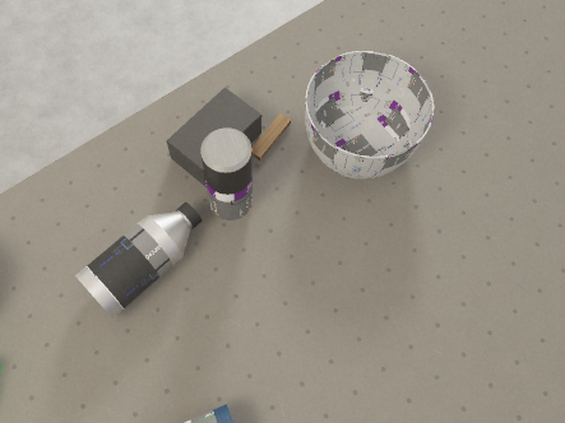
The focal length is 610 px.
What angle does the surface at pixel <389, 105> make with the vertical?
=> roughly 22°
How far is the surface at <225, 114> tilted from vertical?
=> roughly 90°
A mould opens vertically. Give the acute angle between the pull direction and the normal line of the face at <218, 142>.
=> roughly 0°
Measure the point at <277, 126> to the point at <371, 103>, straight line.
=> roughly 0.129 m
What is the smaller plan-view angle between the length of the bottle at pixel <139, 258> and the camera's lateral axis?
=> roughly 45°
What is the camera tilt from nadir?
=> roughly 24°
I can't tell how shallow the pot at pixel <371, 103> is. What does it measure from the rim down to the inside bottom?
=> roughly 0.089 m
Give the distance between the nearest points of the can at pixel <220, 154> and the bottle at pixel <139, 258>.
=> roughly 0.023 m
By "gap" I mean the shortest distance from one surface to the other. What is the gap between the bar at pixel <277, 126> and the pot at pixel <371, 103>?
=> roughly 0.028 m
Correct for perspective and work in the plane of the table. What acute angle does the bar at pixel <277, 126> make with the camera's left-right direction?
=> roughly 55°
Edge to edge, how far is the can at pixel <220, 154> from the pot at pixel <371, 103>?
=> roughly 0.083 m
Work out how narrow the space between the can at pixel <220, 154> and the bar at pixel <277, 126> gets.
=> roughly 0.041 m
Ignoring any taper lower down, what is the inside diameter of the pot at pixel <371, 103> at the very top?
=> roughly 0.144 m
